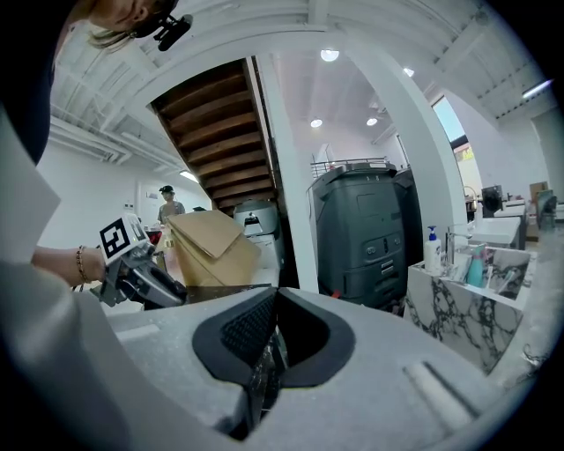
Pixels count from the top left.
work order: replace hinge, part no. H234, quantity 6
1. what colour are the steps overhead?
dark brown
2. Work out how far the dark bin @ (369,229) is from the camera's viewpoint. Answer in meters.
0.66 meters
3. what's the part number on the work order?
the part number is H234.
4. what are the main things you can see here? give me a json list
["gripper", "wheeled bin", "staircase", "paper bag", "sink", "pump bottle", "people", "ceiling lights"]
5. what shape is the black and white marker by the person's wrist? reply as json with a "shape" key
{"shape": "square"}
